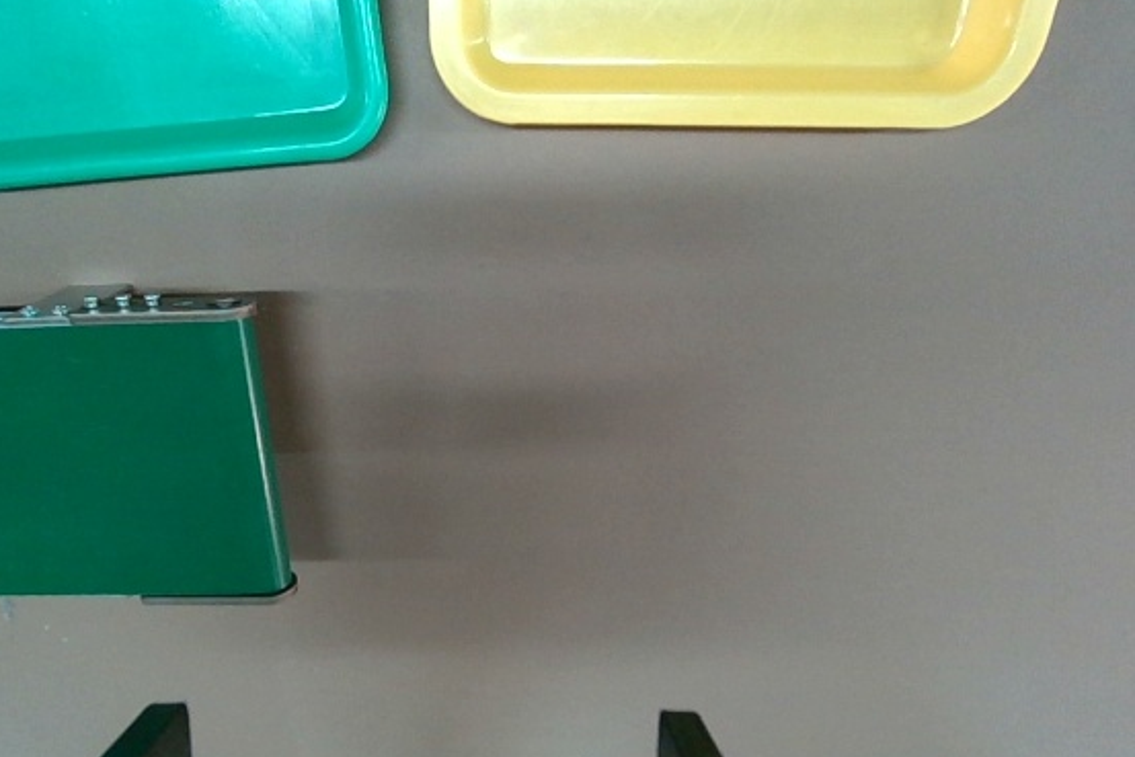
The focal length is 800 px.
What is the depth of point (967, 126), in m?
0.376
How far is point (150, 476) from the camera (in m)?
0.395
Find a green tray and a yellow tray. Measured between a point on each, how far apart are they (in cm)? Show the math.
Green tray: pixel (48, 62), depth ≈ 37.9 cm
Yellow tray: pixel (553, 35), depth ≈ 36.6 cm
Offset across the image ≈ 24.2 cm
Depth offset = 37.9 - 36.6 = 1.3 cm
Straight-line distance = sqrt(offset across the image^2 + depth offset^2) = sqrt(24.2^2 + 1.3^2) = 24.2 cm
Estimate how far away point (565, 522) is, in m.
0.475
